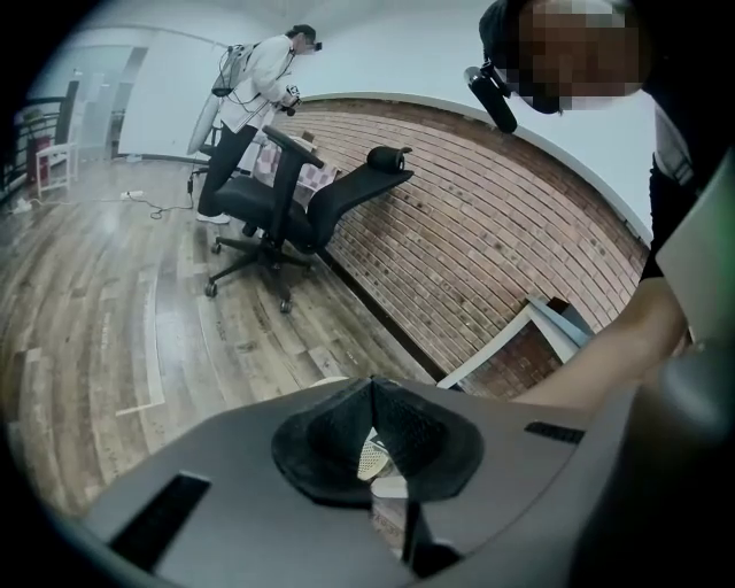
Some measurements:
(1) Is it the office chair at column 286, row 201 or the brick wall at column 482, row 252 that's farther from the camera? Answer in JSON.
Solution: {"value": "brick wall"}
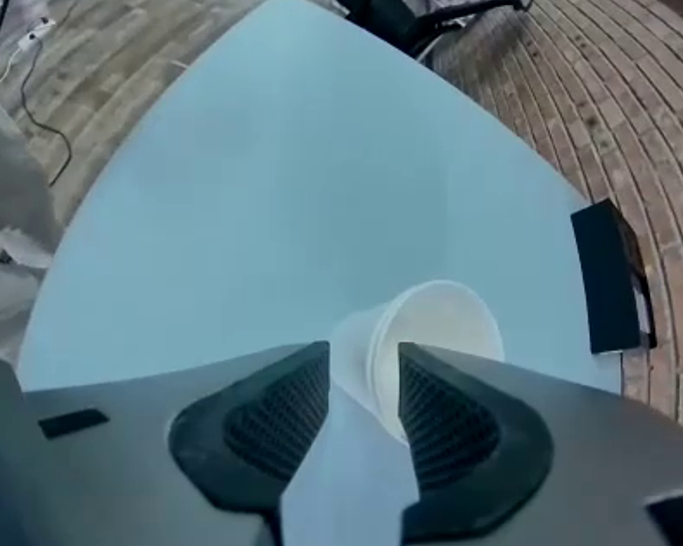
(2) Is it the point at column 258, row 161 or the point at column 165, row 261 that's farther from the camera? Answer in JSON.
Solution: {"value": "point at column 258, row 161"}
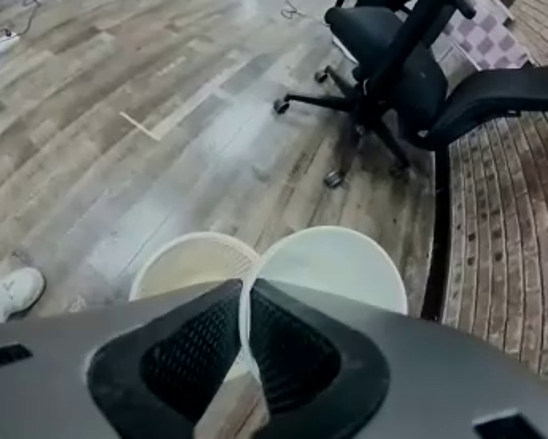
(3) Is it the point at column 434, row 11 or the black office chair at column 404, row 61 that's farther from the camera? Answer in JSON.
Solution: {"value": "black office chair at column 404, row 61"}
